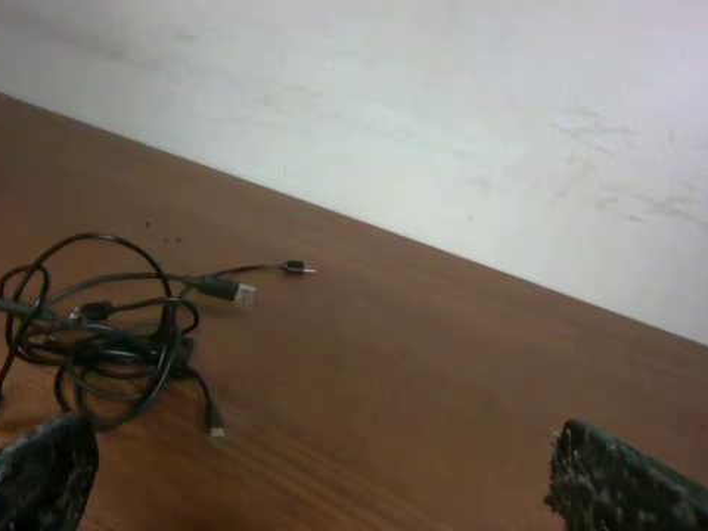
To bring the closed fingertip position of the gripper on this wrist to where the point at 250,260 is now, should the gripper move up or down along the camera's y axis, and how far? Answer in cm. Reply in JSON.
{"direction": "up", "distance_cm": 4.0}

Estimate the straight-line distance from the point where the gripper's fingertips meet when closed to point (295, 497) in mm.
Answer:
208

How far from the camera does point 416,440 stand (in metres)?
0.335

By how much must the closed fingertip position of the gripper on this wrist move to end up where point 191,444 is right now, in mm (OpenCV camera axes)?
(-96, 76, 195)

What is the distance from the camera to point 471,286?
1.843ft

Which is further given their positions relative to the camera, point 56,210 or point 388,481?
point 56,210

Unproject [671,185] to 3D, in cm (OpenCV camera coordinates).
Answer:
(33.7, -8.6, 52.1)

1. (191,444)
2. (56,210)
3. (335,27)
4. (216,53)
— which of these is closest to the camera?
(191,444)

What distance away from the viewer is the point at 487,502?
0.999ft

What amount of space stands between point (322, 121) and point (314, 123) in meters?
0.011

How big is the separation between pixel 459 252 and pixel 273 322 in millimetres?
306

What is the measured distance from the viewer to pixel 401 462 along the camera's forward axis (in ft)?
1.034

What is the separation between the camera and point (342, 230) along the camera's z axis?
62.2cm

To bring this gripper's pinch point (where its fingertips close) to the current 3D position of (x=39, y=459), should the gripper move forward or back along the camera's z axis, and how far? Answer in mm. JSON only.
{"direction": "back", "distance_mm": 21}

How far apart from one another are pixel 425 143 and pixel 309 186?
17.5 centimetres

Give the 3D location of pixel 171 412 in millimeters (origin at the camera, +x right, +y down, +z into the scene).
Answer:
(-119, 96, 307)

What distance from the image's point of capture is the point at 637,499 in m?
0.073

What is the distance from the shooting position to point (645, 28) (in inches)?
18.85

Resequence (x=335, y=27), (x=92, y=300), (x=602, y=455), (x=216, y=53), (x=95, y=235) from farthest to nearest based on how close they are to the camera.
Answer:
(x=216, y=53) → (x=335, y=27) → (x=95, y=235) → (x=92, y=300) → (x=602, y=455)

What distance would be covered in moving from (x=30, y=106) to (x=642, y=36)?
0.896 meters

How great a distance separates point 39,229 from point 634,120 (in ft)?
2.038

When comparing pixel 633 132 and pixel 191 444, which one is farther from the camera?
pixel 633 132

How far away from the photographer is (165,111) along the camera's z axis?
711 millimetres

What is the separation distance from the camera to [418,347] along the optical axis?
17.06 inches

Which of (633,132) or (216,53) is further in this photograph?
(216,53)

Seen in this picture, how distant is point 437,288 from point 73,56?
0.675 metres

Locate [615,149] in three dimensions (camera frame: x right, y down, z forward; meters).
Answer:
(0.282, -0.125, 0.527)
